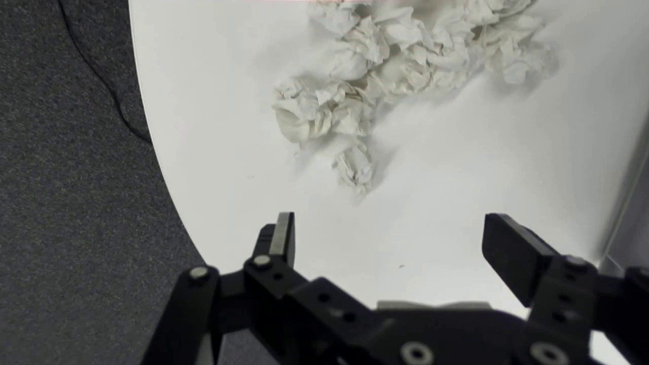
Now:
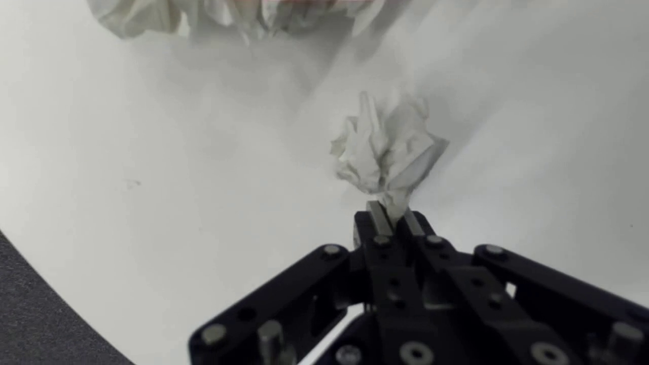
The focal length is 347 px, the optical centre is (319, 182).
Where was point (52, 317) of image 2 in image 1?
[64, 272]
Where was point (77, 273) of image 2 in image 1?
[204, 222]
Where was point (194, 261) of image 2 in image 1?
[271, 218]
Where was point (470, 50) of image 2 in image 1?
[422, 122]
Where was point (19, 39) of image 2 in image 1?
[215, 110]
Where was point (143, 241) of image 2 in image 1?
[246, 205]
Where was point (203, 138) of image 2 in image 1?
[290, 155]
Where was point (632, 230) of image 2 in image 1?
[505, 208]
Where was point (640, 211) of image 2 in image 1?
[508, 199]
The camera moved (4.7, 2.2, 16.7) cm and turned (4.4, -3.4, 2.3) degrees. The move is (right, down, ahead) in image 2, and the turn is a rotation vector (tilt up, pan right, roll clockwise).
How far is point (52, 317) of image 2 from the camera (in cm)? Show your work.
In image 1: (64, 272)
Lens distortion: small
With the camera's turn undone = (64, 272) rotated by (-4.4, 3.4, -2.3) degrees = (93, 306)
Disparity in x = 93 - 52 = 41 px
Pixels from centre = 93 - 319 = -226 px
Depth = (focal length * move right - pixels from centre * move ahead) / disparity = (347 * 4.7 - (-226) * 16.7) / 41 = (1630.9 - (-3774.2)) / 41 = 5405.1 / 41 = 131.8 cm
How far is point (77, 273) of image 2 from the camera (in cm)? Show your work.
In image 1: (204, 222)
Lens distortion: small
With the camera's turn undone = (204, 222) rotated by (-4.4, 3.4, -2.3) degrees = (227, 253)
Disparity in x = 227 - 77 = 150 px
Pixels from centre = 227 - 319 = -92 px
Depth = (focal length * move right - pixels from centre * move ahead) / disparity = (347 * 4.7 - (-92) * 16.7) / 150 = (1630.9 - (-1536.4)) / 150 = 3167.3 / 150 = 21.1 cm
